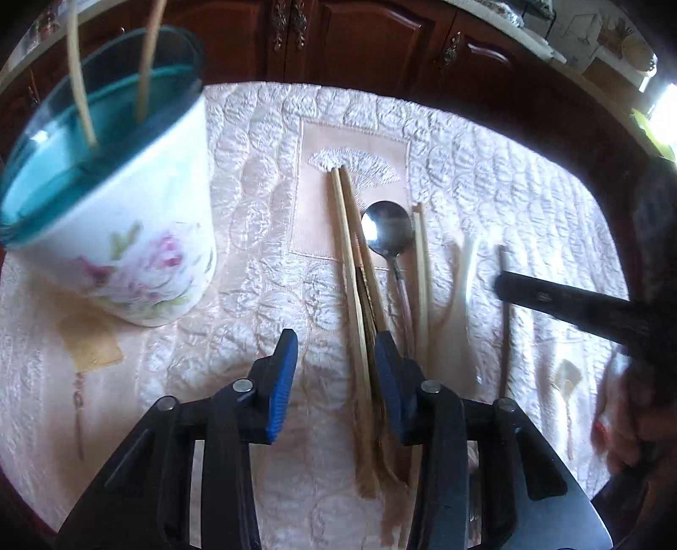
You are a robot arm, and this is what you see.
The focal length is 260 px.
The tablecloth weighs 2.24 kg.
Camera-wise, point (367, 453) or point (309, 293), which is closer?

point (367, 453)

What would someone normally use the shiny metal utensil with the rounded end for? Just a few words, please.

eating or stirring food

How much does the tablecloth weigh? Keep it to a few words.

2.24 kg

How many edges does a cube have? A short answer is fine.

12 edges

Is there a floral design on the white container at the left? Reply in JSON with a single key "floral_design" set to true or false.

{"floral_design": true}

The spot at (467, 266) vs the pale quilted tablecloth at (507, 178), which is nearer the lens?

spot at (467, 266)

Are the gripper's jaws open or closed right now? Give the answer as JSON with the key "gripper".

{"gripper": "open"}

